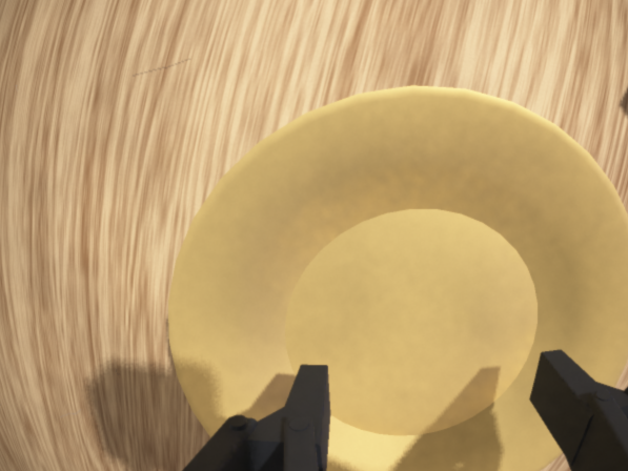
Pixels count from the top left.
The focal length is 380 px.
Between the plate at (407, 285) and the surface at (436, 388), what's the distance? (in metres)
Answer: About 0.047 m apart.
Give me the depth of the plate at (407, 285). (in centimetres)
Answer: About 12.8 cm.
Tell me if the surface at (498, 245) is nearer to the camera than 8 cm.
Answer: no
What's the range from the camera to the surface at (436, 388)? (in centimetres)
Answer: The camera is 13.7 cm from the surface at (436, 388).
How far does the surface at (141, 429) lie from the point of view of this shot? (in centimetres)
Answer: Somewhere near 16.4 cm.
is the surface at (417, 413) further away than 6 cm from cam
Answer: yes
